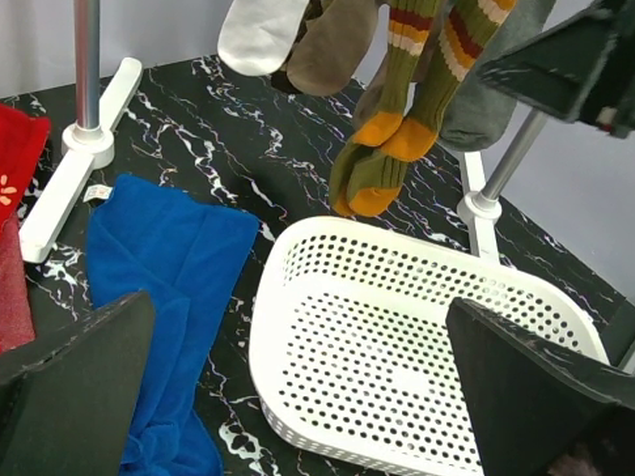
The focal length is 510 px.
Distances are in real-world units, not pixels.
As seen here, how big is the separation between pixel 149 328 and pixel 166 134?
0.578 metres

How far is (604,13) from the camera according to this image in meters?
0.294

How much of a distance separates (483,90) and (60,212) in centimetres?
43.8

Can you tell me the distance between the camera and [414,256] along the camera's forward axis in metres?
0.558

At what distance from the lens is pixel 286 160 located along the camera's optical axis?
713 mm

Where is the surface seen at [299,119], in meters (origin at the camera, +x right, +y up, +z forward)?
(-0.028, 0.182, 0.786)

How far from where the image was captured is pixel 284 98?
2.663ft

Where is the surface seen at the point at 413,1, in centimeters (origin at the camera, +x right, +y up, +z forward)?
(7.2, 17.7, 38.5)

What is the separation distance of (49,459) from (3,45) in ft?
2.129

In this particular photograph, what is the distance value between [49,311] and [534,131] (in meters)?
0.577

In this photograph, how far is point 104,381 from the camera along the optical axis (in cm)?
11.4

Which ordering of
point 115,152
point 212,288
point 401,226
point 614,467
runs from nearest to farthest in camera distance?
point 614,467, point 212,288, point 115,152, point 401,226

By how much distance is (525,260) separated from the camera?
720 millimetres

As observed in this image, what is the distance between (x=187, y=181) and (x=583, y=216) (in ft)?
1.945

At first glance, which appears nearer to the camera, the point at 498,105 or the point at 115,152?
the point at 498,105

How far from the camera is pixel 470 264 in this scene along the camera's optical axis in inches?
21.94

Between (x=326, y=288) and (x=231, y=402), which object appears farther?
(x=326, y=288)

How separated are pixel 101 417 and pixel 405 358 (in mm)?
464

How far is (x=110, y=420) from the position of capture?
0.119m

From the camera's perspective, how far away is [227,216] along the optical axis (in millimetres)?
585

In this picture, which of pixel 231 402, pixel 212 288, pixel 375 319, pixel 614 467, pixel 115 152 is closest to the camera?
pixel 614 467

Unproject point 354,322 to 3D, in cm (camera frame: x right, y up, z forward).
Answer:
(4.0, -9.2, 55.8)
